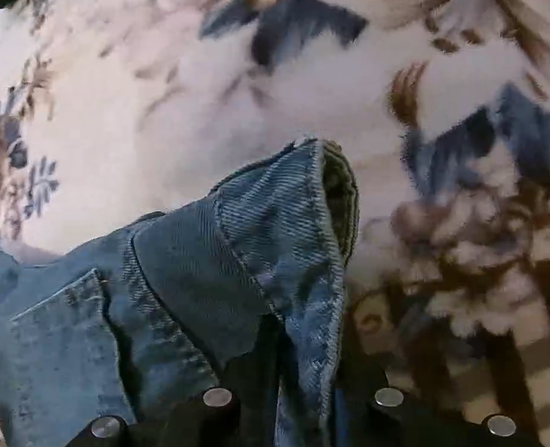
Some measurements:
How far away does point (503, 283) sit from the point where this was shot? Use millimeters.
approx. 131 millimeters
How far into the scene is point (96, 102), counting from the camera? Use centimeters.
approx. 26.4 centimeters
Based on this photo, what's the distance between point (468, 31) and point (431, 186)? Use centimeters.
approx. 8.4 centimeters
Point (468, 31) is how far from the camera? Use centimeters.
approx. 14.5 centimeters
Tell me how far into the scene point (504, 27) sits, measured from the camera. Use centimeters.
approx. 13.6 centimeters
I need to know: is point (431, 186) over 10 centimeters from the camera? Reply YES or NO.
YES
